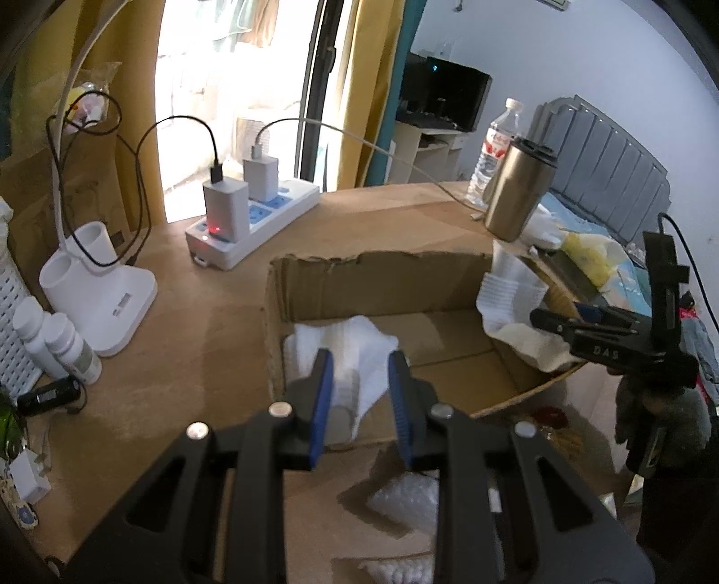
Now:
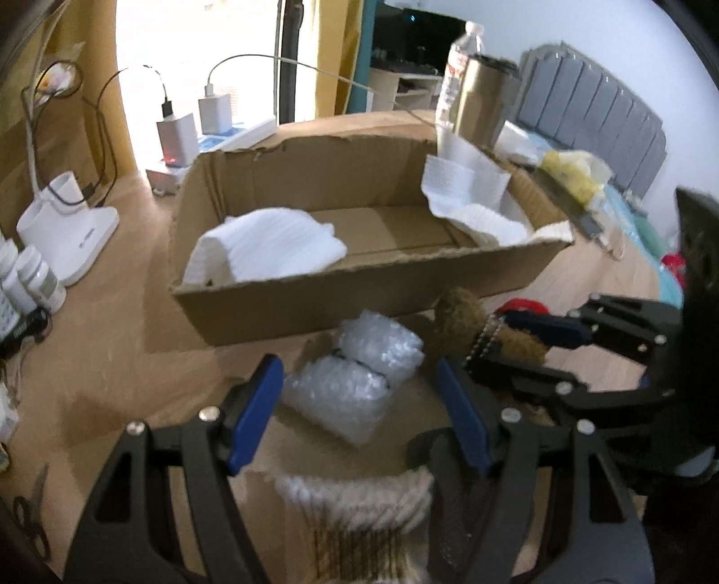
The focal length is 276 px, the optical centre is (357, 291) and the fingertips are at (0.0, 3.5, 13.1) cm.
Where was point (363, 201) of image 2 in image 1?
[420, 308]
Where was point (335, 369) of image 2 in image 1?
[417, 485]
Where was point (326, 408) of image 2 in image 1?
[411, 514]
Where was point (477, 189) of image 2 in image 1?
[519, 300]
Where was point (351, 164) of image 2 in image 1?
[415, 276]
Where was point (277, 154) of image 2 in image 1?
[351, 266]
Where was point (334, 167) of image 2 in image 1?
[401, 281]
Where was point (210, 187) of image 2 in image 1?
[279, 290]
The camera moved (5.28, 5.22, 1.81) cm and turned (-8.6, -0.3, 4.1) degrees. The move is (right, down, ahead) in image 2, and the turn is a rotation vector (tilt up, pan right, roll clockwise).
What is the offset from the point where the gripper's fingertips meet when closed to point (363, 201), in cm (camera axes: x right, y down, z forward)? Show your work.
In image 1: (420, 308)
Lens distortion: small
Without the rotation = (420, 308) rotated by (8.6, 0.3, -4.1) degrees = (421, 262)
Disparity in y = 262 - 201 = 61 px
Pixels from centre = 262 - 291 = -29 px
Depth = (focal length * move down - pixels from centre * move ahead) / disparity = (276 * 5.22 - (-29) * 1.81) / 61 = (1440.72 - (-52.49)) / 61 = 1493.21 / 61 = 24.5 cm
Right of the camera: about 0.6 cm
Down from the camera: about -8.3 cm
From the fingertips = (right, down, depth) - fingertips = (0.6, -8.3, 24.5) - (0.0, 3.5, 13.1) = (0.6, -11.8, 11.4) cm
Between the fingers? no
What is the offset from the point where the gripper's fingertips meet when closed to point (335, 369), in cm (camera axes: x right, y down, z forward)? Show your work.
In image 1: (417, 485)
Lens distortion: too large to triangulate
Depth: about 12.1 cm
Right of the camera = (x - centre x) * depth / focal length = (335 - 357) * 12.1 / 276 = -1.0 cm
Down from the camera = (y - centre y) * depth / focal length = (369 - 291) * 12.1 / 276 = 3.4 cm
From the fingertips = (right, down, depth) - fingertips = (-1.0, 3.4, 12.1) - (0.0, 3.5, 13.1) = (-1.0, -0.1, -1.0) cm
Between the fingers? yes
